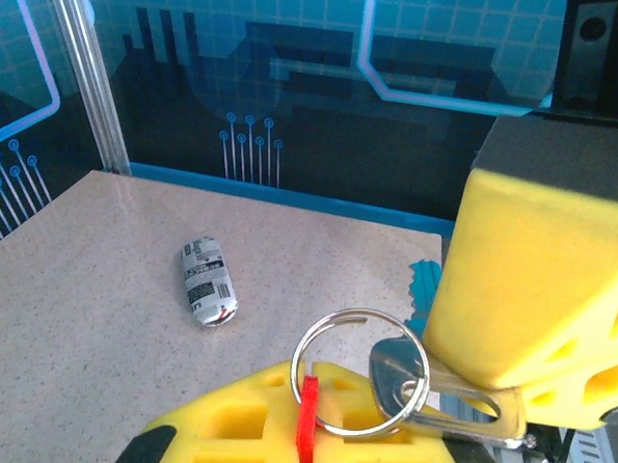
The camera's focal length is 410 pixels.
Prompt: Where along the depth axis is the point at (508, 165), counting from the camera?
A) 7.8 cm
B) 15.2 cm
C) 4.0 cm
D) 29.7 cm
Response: A

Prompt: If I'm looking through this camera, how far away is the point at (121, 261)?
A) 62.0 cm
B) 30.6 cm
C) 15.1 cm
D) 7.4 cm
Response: A

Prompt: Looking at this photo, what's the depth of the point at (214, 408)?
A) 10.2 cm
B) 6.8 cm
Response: B

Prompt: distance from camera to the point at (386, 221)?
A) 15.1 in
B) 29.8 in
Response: B

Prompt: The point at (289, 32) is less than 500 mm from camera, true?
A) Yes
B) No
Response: B

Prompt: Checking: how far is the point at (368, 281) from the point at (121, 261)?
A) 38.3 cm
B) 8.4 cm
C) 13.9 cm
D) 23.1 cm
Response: A

